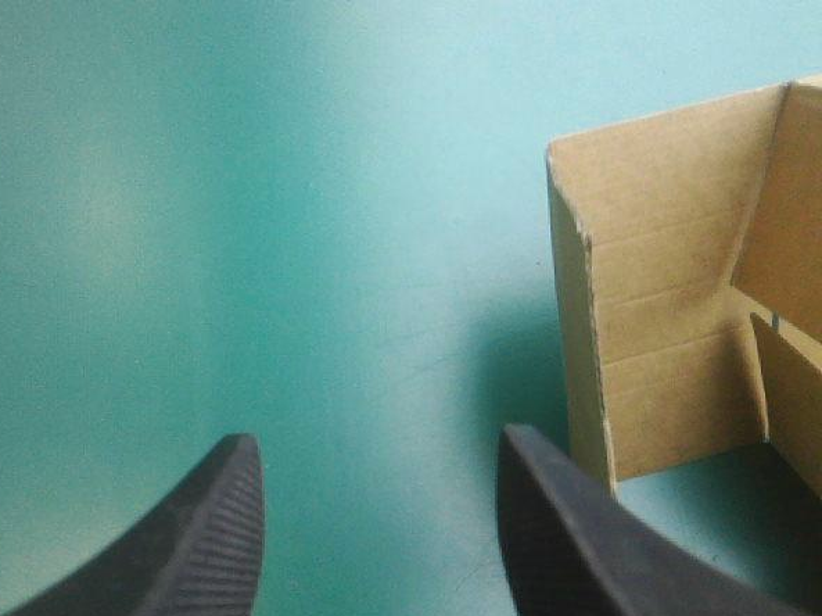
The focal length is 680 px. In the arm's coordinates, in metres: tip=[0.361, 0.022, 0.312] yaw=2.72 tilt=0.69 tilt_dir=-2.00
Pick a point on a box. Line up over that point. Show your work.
Box: pixel (688, 208)
Where the gripper would land: (376, 514)
Error right in the picture ≈ 0.132 m
Error up in the picture ≈ 0.116 m
Picture right, in the arm's axes = (cos(yaw), sin(yaw)) = (cos(2.72), sin(2.72)) = (-0.912, 0.409)
Picture up, in the arm's axes = (-sin(yaw), cos(yaw)) = (-0.409, -0.912)
Move = error right × picture right + error up × picture up = 0.132 × (-0.912, 0.409) + 0.116 × (-0.409, -0.912) = (-0.168, -0.052) m
Target = tip + move = (0.361, 0.022) + (-0.168, -0.052) = (0.193, -0.030) m
Length of the move = √((-0.168)² + (-0.052)²) = 0.176 m
Lined up before moving (within 0.02 m)? 0.176 ≥ 0.02, so no
